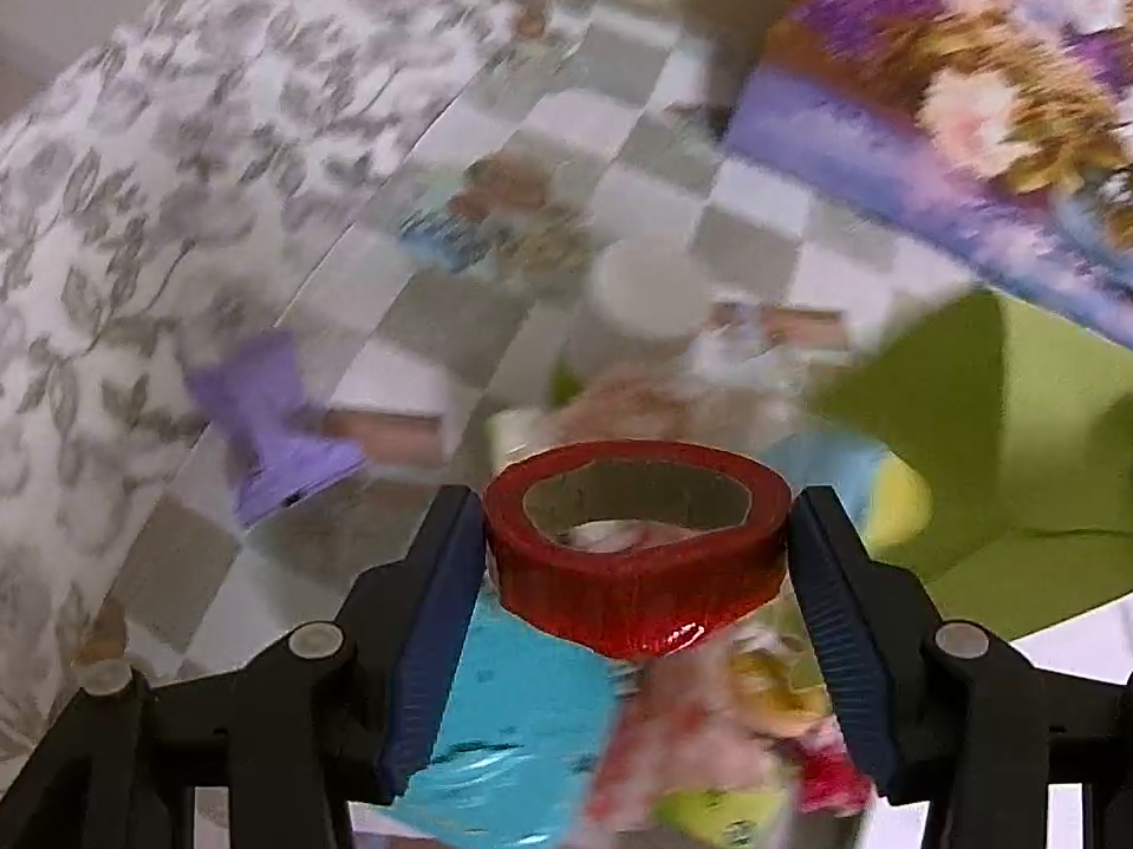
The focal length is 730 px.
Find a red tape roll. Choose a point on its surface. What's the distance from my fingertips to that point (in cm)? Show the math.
Where the fingertips would meet: at (628, 506), depth ≈ 13.1 cm
Red tape roll: at (649, 601), depth ≈ 10.4 cm
Forward = object depth - fingertip depth = 10.4 - 13.1 = -2.7 cm
Right of the fingertips ≈ 0.3 cm
Down from the fingertips ≈ 0.8 cm
Distance = sqrt(forward^2 + right^2 + down^2) = sqrt((-2.7)^2 + 0.3^2 + 0.8^2) = 2.8 cm
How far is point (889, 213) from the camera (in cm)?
48.3
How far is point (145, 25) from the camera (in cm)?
45.3
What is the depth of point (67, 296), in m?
0.319
